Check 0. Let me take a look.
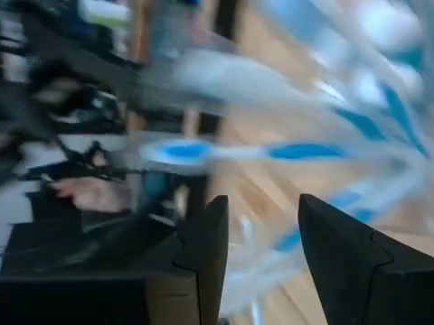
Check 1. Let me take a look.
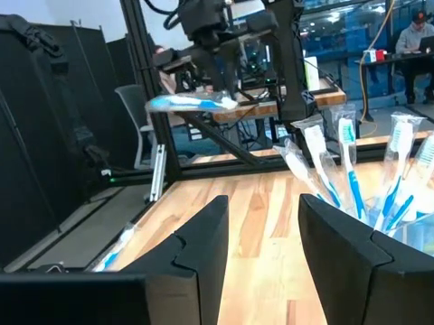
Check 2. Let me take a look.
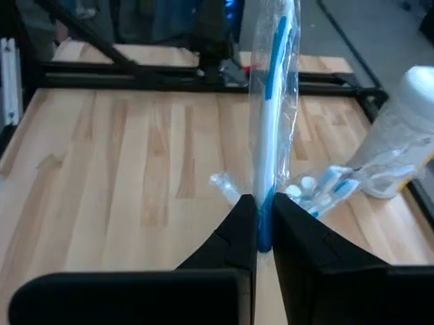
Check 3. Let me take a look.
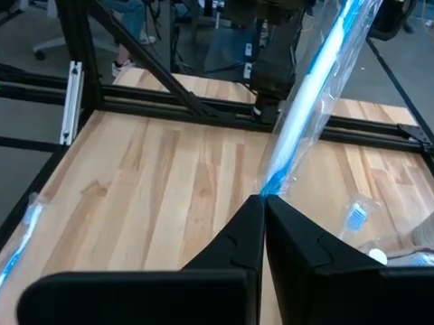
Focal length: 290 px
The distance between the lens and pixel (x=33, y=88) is 25.3 in.
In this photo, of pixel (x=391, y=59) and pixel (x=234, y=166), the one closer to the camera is pixel (x=234, y=166).
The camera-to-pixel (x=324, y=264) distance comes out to 2.3 in.
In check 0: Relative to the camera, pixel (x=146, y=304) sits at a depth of 1.4 in.
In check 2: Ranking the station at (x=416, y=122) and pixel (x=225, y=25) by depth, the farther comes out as pixel (x=225, y=25).
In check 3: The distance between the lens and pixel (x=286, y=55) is 19.2 in.
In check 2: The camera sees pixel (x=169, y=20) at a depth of 95.0 in.
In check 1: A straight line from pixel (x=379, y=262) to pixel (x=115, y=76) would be 152.5 in long.
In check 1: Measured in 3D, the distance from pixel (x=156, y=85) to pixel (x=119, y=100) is 121.2 in.
